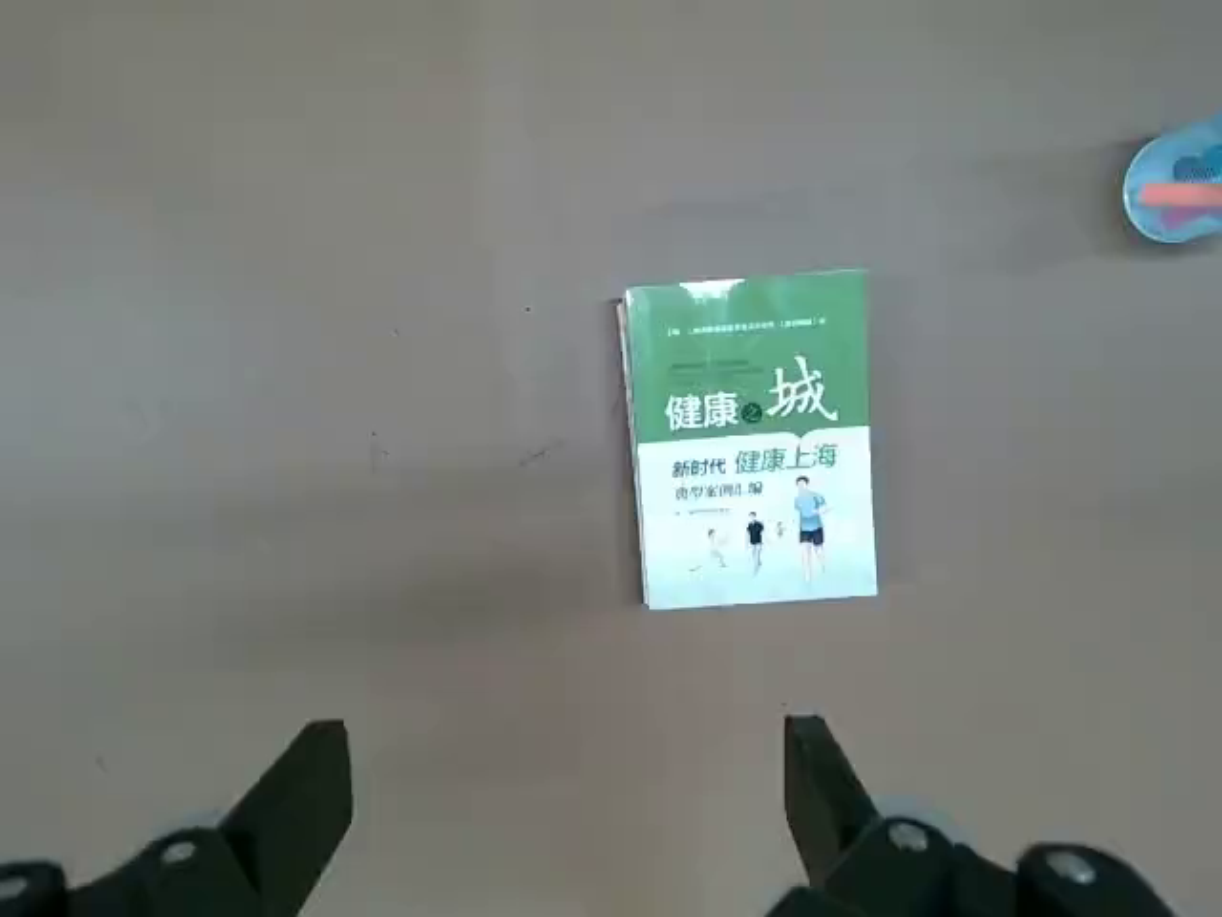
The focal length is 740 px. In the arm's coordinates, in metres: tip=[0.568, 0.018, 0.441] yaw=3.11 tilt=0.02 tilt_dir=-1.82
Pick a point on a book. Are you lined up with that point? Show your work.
Book: pixel (745, 371)
Where the gripper would land: (602, 476)
Gap right in the image ~ 0.104 m
Gap up in the image ~ 0.081 m
Image right, in the arm's axes = (cos(yaw), sin(yaw)) = (cos(3.11), sin(3.11)) = (-1.000, 0.032)
Image up, in the arm's axes = (-sin(yaw), cos(yaw)) = (-0.032, -1.000)
Move = gap right * image right + gap up * image up = 0.104 * (-1.000, 0.032) + 0.081 * (-0.032, -1.000) = (-0.107, -0.078) m
Goal = tip + move = (0.568, 0.018) + (-0.107, -0.078) = (0.461, -0.060) m
Length of the move = sqrt((-0.107)**2 + (-0.078)**2) = 0.132 m
Lined up (within 0.02 m)? 0.132 >= 0.02, so no
